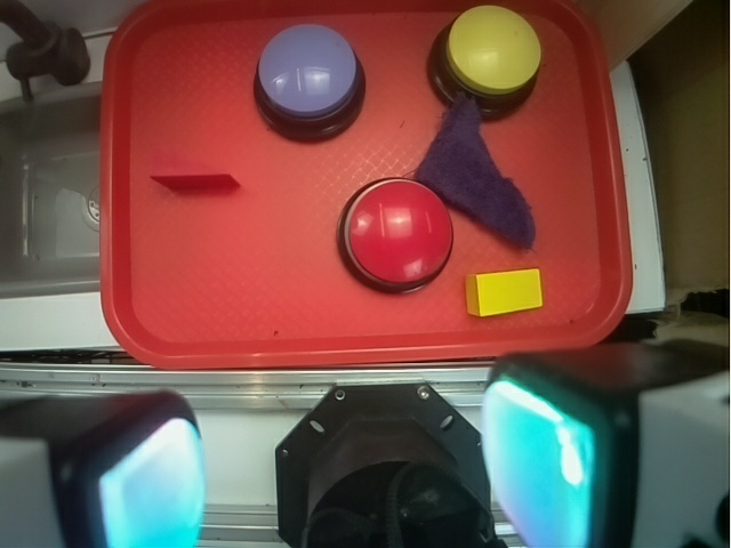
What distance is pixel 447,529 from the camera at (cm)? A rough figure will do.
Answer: 19 cm.
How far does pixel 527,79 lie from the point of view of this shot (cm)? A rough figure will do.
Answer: 28 cm.
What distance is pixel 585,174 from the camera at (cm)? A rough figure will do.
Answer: 30 cm.
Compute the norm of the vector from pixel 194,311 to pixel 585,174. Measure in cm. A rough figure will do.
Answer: 34 cm.
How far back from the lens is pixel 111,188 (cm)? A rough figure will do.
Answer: 28 cm.
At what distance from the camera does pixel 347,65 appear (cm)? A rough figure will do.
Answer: 26 cm.
